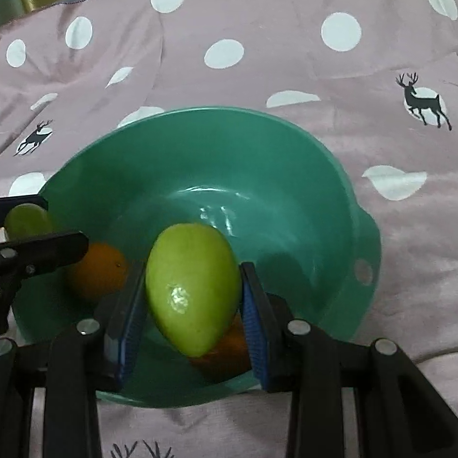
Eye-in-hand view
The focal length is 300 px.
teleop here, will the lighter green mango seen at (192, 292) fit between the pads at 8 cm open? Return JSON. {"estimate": true}
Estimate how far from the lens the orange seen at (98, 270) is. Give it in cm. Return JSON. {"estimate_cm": 18.7}
